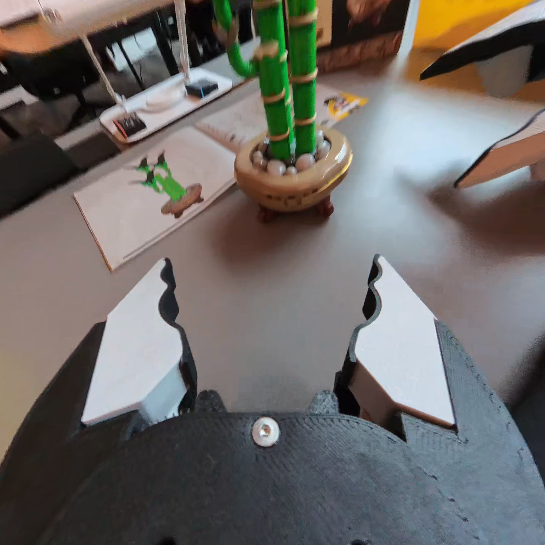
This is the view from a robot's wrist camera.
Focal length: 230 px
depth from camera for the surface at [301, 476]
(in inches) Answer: Looks like 1.7 in.
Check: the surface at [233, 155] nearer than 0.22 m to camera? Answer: No.
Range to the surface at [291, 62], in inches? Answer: Approximately 5.7 in.
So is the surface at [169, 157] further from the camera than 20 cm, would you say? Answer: Yes.
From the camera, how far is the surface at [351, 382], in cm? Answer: I'd estimate 7.2 cm.
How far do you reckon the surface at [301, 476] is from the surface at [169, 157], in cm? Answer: I get 37.5 cm.
